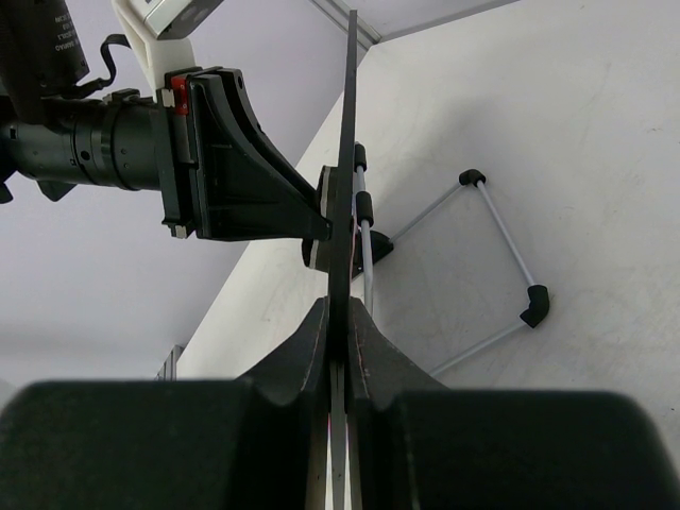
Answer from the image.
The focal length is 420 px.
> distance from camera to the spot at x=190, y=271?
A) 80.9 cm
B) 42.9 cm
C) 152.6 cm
A) 80.9 cm
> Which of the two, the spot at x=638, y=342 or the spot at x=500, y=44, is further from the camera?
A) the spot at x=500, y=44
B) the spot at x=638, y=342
A) the spot at x=500, y=44
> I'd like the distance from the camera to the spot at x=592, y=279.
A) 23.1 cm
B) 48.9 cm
A) 23.1 cm
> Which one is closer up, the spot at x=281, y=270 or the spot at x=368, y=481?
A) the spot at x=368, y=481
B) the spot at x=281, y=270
A) the spot at x=368, y=481
